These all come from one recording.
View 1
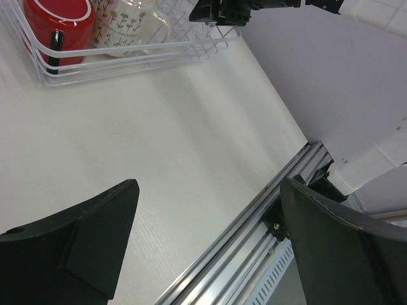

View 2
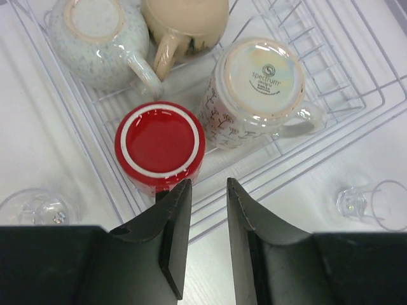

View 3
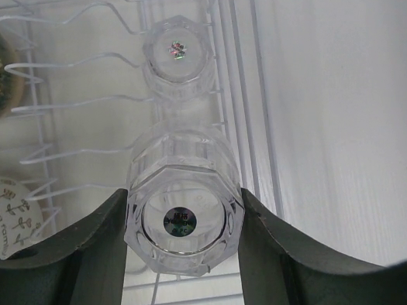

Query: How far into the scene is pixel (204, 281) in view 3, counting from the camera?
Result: 30.3 centimeters.
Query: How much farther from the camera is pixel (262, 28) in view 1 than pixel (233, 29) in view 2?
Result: 38.9 centimeters.
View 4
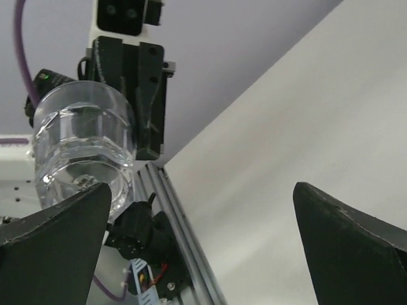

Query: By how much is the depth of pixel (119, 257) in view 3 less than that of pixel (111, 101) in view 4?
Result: 6.9 centimeters.
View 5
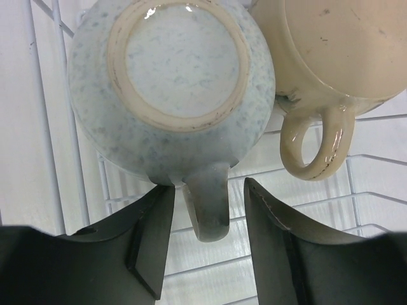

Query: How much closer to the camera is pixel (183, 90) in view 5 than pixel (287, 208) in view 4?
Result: 41.3 centimeters.
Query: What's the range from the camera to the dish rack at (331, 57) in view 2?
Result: 40.8 centimeters.
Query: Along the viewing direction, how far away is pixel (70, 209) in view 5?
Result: 18.1 centimeters.
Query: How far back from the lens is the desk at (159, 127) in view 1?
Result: 47.0 centimeters.
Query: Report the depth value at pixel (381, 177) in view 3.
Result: 30.9 centimeters.
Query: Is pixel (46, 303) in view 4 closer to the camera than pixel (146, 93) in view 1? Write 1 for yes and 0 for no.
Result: 1
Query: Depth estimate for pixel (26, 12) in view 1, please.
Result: 31.8 centimeters.
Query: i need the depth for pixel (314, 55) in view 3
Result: 30.4 centimeters.
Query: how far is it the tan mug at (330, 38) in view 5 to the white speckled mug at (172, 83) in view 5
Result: 7.3 centimeters.
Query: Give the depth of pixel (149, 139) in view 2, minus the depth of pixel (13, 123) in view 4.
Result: -48.1 centimeters.
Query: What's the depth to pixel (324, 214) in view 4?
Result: 11.3 centimeters.
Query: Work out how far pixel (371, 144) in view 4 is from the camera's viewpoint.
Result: 48.5 centimeters.
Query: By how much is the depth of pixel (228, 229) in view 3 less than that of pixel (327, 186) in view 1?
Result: 36.5 centimeters.
